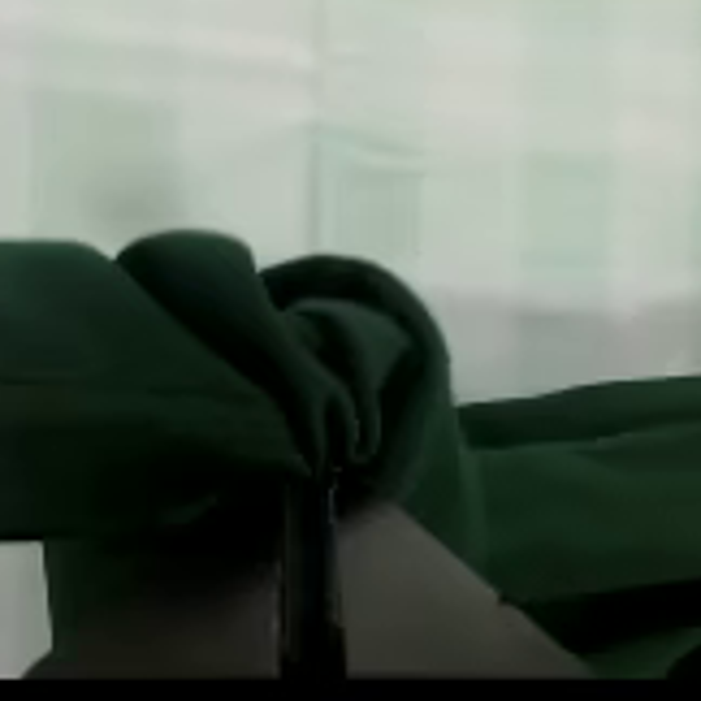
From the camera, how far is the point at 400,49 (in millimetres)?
307

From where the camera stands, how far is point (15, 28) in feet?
0.82

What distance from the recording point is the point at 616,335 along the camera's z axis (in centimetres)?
35.3

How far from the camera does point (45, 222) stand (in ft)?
0.84

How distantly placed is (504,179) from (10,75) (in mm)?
153

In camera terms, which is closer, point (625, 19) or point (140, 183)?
point (140, 183)

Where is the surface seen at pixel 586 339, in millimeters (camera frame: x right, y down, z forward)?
(78, -4, 346)

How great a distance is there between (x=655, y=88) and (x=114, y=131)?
0.19 m

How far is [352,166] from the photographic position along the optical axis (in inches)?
11.80

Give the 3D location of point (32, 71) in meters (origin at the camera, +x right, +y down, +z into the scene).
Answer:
(-0.079, -0.069, 0.254)

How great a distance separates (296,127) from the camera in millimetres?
291

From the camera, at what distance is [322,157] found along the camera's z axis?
0.29 metres

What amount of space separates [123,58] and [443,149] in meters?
0.10

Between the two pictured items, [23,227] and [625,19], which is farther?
[625,19]

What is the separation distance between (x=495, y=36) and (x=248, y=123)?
9.2cm

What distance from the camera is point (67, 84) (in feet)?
0.85

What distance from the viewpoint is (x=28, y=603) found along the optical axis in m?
0.26

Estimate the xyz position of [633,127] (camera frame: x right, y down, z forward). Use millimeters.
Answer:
(96, -76, 355)

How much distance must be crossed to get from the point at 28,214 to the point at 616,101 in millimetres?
201

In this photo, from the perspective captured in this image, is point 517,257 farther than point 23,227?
Yes

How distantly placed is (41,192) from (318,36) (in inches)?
3.63
